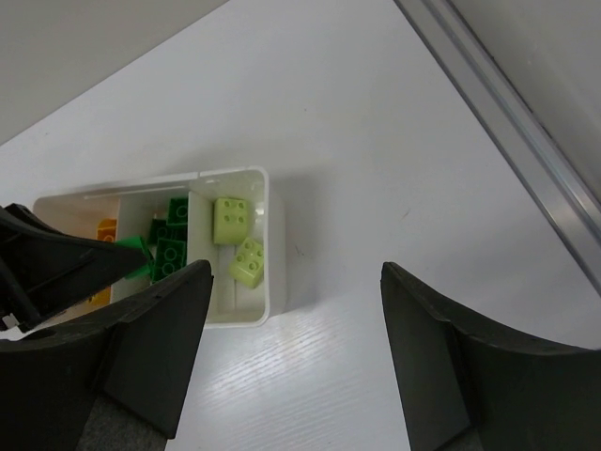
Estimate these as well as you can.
Is the point at (426, 160) farther from the camera than the point at (53, 86)? Answer: Nope.
Is the point at (147, 98) farther from the camera than the point at (303, 411)? Answer: Yep.
Is the point at (115, 156) farther from the camera than the point at (544, 23)? Answer: Yep.
How far away from the viewer does the point at (489, 164) sit? In cm, please. A rough figure will do. Say it as you would aloud. Answer: Thirty-seven centimetres.
I'd like to know the distance between the point at (489, 164) and the point at (544, 23). In cm, please. A rough figure will do. Say it as you would aloud. Answer: Thirteen centimetres.
Checking: how far is the point at (53, 86) from the point at (426, 160)? In cm, please. A rough figure will do. Say it as you would aloud. Answer: Fifty centimetres.
